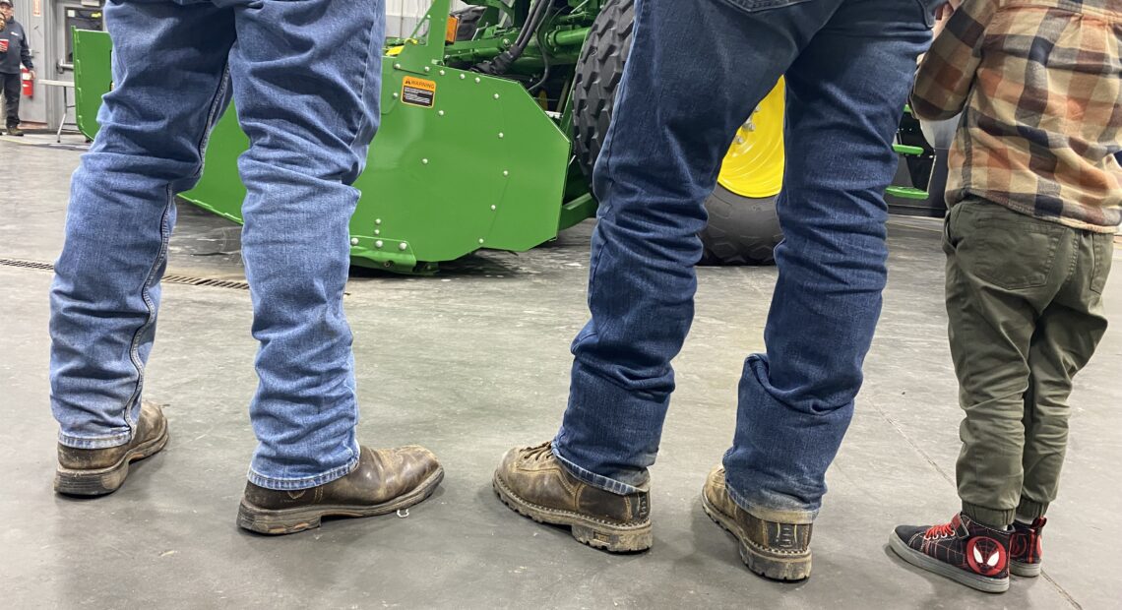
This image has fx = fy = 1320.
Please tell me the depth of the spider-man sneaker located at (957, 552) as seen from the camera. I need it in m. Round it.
1.83 metres
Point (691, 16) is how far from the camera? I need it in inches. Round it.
66 inches
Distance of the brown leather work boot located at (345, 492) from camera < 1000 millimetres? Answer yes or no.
no
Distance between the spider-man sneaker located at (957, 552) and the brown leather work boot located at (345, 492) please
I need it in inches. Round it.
34 inches
